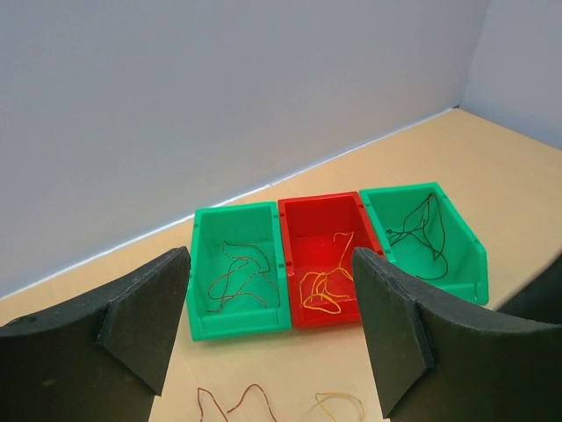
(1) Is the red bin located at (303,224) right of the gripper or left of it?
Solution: right
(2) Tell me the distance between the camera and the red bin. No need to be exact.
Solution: 53 cm
